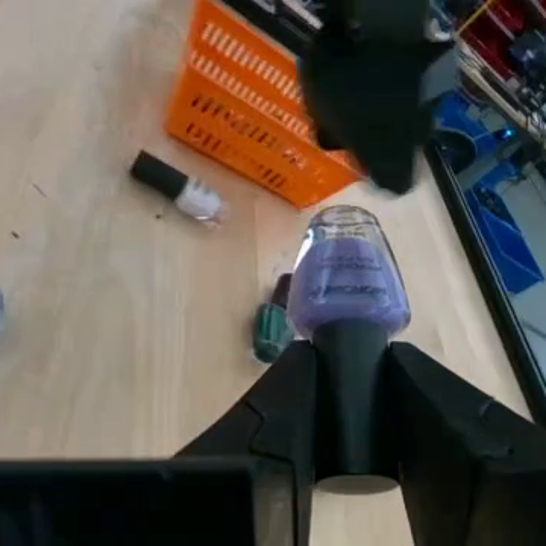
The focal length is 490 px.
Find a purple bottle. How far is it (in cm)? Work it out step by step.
Position in the image: (348, 282)
Opposite edges: (295, 273), (398, 271)
Size in pixels = √((398 - 295)² + (273 - 271)²) = 103 px
Real size ≈ 2.2 cm
Distance = focal length × real size / size in pixels = 490 × 2.2 / 103 = 10.5 cm
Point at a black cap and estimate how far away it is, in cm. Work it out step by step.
Position in the image: (152, 172)
Opposite edges: (135, 162), (183, 189)
Size in pixels = √((183 - 135)² + (189 - 162)²) = 55 px
Real size ≈ 3.0 cm
Distance = focal length × real size / size in pixels = 490 × 3.0 / 55 = 26.7 cm
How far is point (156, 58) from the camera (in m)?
0.377
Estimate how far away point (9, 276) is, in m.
0.202
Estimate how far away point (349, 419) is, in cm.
8.7
